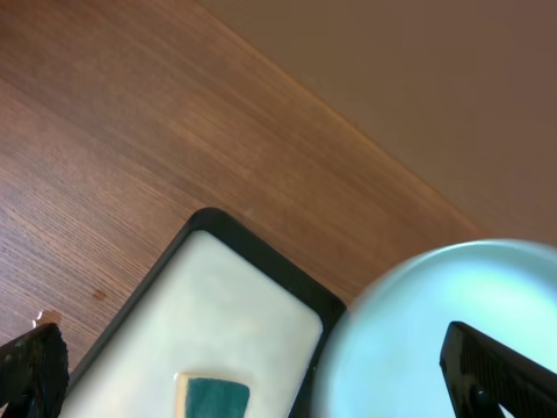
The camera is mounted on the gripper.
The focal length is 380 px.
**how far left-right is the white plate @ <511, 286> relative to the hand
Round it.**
6 inches right

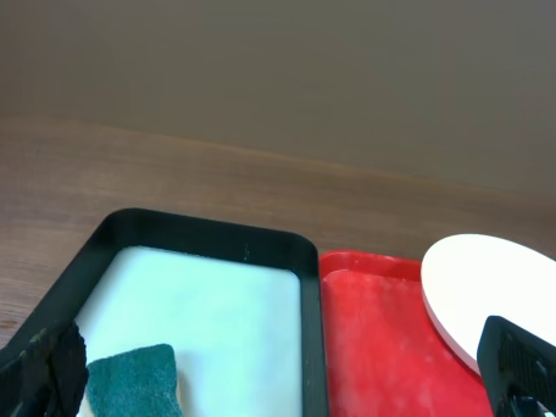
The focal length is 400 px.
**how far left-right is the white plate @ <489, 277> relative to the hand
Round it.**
8 inches right

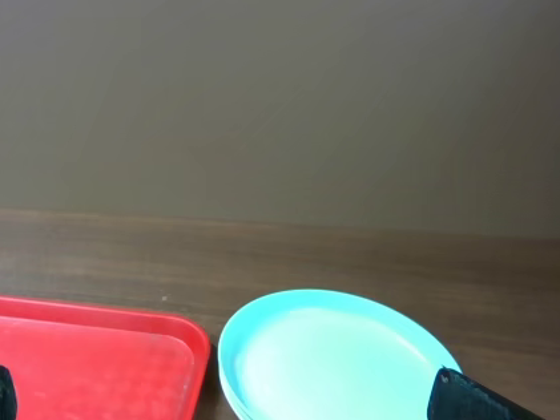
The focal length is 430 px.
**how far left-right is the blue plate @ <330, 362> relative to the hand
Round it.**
3 inches right

